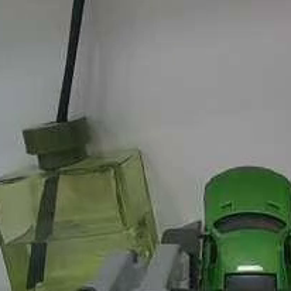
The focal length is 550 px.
The range from the camera to the spot at (x=150, y=106) is 34.6 cm.
Looking at the spot at (x=280, y=71) and the spot at (x=9, y=78), the camera sits closer to the spot at (x=280, y=71).
Looking through the camera, the green diffuser bottle seen at (x=68, y=220) is about 32.9 cm away.
The distance separating the green diffuser bottle seen at (x=68, y=220) and the spot at (x=280, y=71) is roughly 15.0 cm.
The spot at (x=266, y=147) has a depth from the camera of 32.8 cm.
